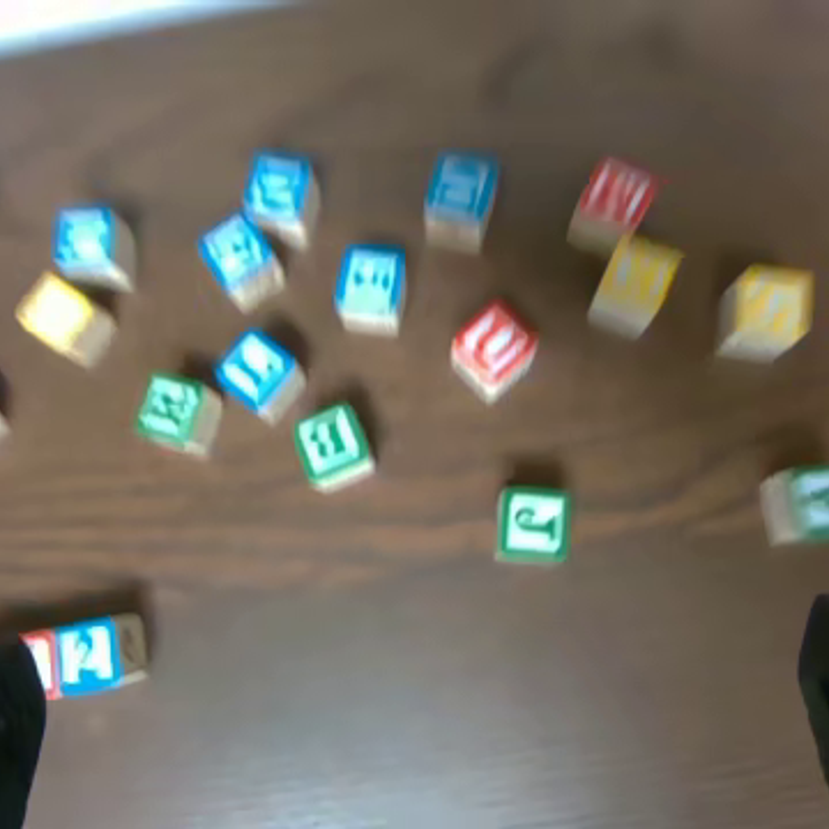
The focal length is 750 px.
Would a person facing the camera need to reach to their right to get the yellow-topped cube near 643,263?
no
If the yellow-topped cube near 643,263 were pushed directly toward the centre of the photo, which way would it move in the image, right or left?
left
